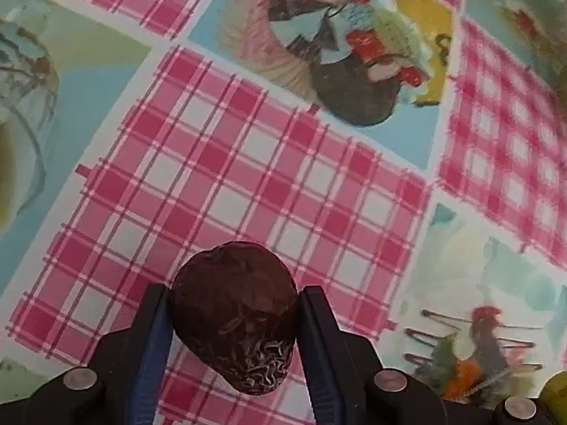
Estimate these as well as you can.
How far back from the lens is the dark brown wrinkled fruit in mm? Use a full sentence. The distance between the lens and the dark brown wrinkled fruit is 98 millimeters.
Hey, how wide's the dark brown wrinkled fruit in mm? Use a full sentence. A grasp on the dark brown wrinkled fruit requires a jaw opening of about 35 millimeters.
